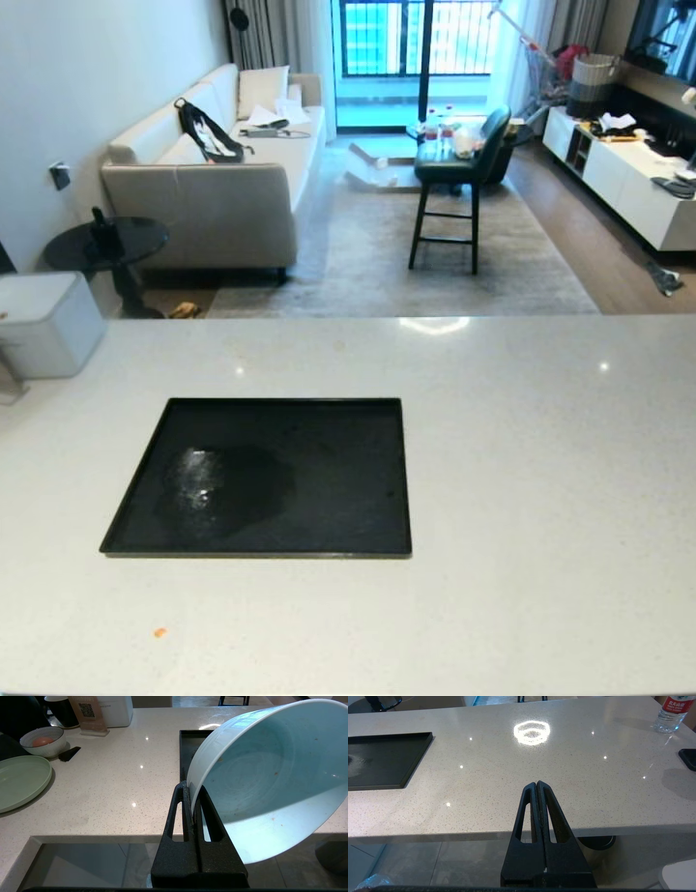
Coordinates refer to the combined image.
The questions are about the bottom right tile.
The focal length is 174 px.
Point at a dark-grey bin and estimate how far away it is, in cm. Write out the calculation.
Pixel: (597, 841)
Edges: (582, 844), (614, 842)
Size in pixels = sqrt((614 - 582)^2 + (844 - 842)^2) = 32 px
Actual size: about 16.1 cm
Distance from the camera = focal length * actual size / size in pixels = 174 * 16.1 / 32 = 87.5 cm
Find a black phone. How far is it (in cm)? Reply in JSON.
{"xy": [688, 758], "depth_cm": 42.5}
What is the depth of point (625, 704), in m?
0.647
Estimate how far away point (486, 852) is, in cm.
115.3
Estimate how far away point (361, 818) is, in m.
0.372
